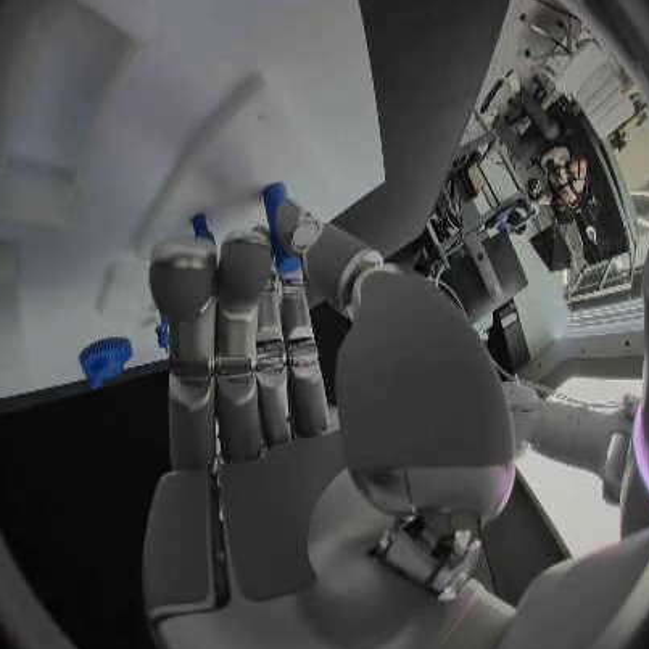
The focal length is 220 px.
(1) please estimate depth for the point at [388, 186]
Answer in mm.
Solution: 222 millimetres
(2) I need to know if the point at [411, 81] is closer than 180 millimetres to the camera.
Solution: yes
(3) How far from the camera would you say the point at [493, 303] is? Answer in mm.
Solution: 1040 millimetres
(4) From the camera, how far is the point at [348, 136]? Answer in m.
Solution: 0.123 metres
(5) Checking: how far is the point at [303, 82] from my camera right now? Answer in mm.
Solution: 77 millimetres
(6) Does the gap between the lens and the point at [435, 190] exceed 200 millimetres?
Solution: yes
